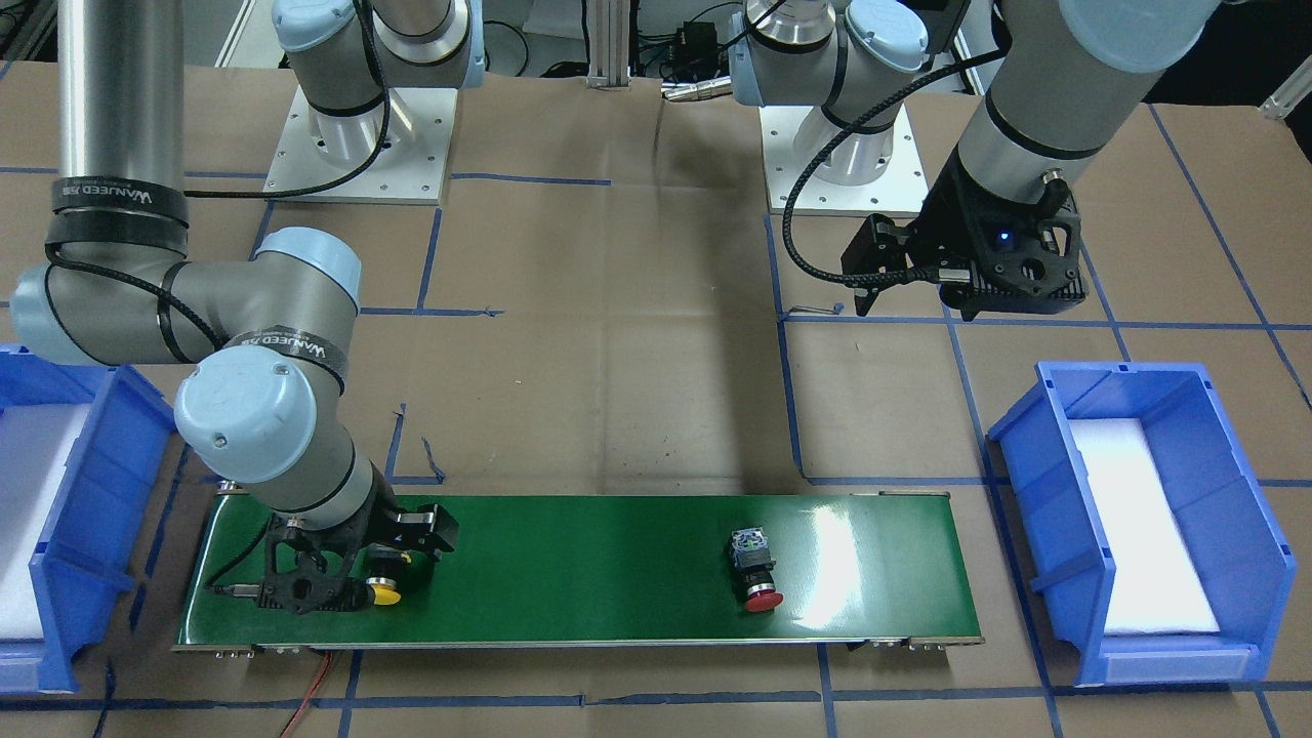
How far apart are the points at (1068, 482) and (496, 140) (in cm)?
92.3
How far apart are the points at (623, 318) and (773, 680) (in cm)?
48.5
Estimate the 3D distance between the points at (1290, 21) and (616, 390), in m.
2.095
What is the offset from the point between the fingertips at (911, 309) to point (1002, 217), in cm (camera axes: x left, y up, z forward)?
-0.2, 4.4, -15.8
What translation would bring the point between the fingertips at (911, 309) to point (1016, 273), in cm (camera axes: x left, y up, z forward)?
0.1, 0.5, -18.2
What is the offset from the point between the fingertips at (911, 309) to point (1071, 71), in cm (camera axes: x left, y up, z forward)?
0.5, 10.0, -24.6
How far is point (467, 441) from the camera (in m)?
0.872
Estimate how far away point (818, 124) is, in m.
1.065
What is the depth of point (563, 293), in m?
0.990
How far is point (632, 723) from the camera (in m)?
0.726
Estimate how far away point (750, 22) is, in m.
0.905
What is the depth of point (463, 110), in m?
1.155
